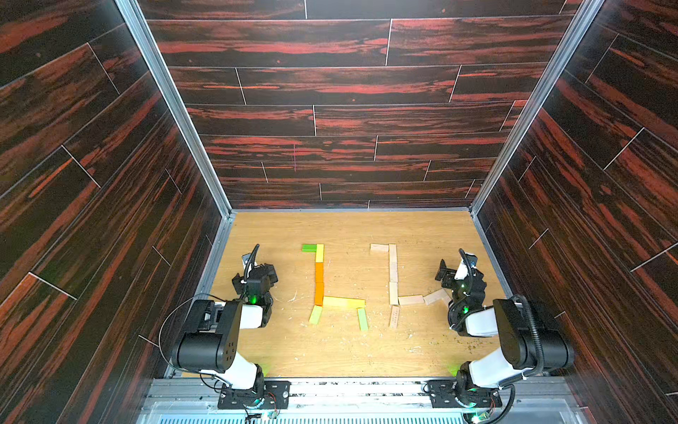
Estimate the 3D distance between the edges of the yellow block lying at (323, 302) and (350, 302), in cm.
9.9
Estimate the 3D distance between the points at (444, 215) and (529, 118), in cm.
47.3
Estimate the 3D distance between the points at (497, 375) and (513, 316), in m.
0.16
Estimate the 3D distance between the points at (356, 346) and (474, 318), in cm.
36.9
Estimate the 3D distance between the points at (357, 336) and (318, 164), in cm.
65.9
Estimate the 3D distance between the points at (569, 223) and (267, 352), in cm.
98.4
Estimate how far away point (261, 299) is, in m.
0.74
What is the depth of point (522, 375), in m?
0.50
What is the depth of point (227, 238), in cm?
112.5
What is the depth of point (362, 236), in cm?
112.2
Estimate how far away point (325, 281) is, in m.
0.99
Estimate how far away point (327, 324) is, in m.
0.88
